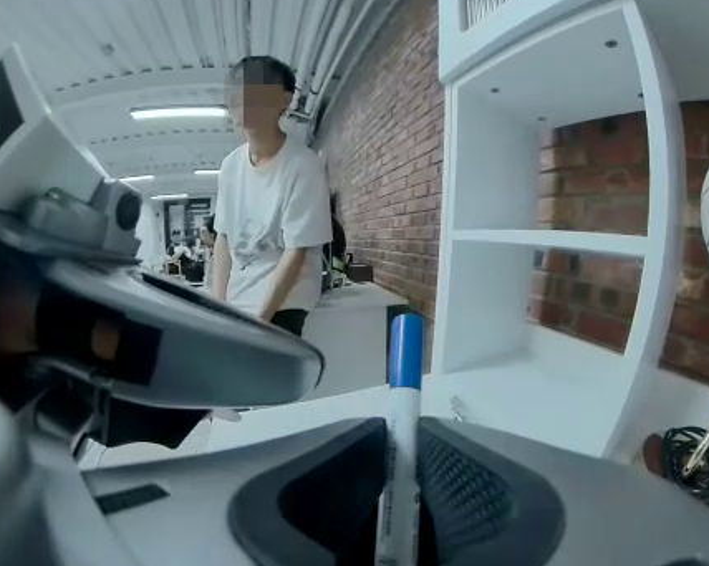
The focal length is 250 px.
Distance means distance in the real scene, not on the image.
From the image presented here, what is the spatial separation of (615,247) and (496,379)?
0.986 feet

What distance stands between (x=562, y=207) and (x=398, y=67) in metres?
1.239

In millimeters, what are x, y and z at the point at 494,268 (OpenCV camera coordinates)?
(240, -27, 387)

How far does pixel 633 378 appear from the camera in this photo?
11.7 cm

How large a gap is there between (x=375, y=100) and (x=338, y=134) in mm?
971

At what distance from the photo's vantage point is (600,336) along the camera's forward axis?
1.106 feet

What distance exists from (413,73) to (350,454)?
4.619 ft

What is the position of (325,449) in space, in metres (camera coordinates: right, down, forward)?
(-0.011, 0.054, 0.073)

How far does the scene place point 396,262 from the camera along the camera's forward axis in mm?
1224

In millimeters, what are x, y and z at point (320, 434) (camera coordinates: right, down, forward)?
(-15, 56, 86)

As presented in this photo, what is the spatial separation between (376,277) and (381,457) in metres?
1.403

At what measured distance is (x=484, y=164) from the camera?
1.137ft

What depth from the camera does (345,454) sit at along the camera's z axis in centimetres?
7.6

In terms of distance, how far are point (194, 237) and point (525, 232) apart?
5.166m

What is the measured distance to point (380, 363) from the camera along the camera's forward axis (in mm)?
1098

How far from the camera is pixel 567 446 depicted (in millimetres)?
196

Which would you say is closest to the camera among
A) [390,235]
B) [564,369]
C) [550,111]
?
[550,111]

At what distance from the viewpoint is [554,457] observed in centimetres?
5.1

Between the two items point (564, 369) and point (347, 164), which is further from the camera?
point (347, 164)

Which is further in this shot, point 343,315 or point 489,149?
point 343,315

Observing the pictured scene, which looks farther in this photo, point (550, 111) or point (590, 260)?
point (590, 260)

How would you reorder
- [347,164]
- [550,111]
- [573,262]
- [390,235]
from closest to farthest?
1. [550,111]
2. [573,262]
3. [390,235]
4. [347,164]

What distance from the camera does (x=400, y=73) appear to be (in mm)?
1091
